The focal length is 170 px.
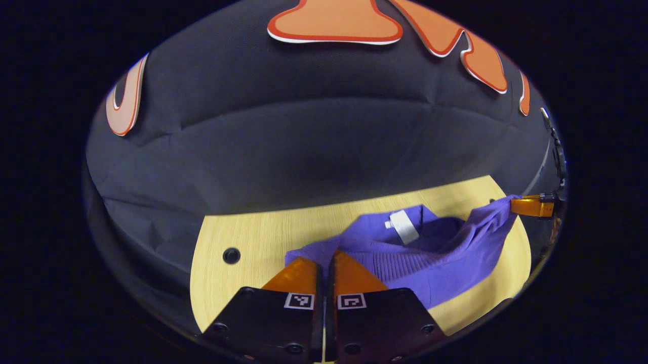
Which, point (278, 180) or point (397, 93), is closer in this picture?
point (397, 93)

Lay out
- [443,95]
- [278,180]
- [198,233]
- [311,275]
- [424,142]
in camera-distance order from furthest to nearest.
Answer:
1. [198,233]
2. [278,180]
3. [424,142]
4. [443,95]
5. [311,275]

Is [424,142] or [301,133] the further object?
[424,142]

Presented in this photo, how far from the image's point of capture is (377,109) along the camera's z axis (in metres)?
0.167

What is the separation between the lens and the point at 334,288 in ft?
0.260

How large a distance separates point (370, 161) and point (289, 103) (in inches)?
6.69

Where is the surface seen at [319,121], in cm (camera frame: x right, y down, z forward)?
(-0.5, -9.0, 18.1)

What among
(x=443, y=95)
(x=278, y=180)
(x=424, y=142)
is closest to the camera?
(x=443, y=95)

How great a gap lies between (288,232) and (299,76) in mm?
389

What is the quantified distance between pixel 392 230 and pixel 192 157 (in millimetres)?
450

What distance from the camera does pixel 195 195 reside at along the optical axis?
0.955ft

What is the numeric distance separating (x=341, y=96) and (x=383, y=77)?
0.056m

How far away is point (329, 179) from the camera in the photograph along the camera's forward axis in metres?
0.305

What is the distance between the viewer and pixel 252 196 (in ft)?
1.092

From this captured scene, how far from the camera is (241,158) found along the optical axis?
0.223m

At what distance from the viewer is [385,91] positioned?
14.3cm

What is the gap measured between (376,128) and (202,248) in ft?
1.846

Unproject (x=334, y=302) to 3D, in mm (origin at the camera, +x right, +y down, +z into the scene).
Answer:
(6, 70, 65)

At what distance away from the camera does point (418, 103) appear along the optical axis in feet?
0.517

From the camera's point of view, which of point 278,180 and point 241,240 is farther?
point 241,240

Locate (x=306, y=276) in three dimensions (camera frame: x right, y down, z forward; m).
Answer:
(-0.012, 0.069, 0.093)

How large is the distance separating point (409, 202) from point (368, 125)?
0.337 meters

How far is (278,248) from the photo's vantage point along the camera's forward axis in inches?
14.54
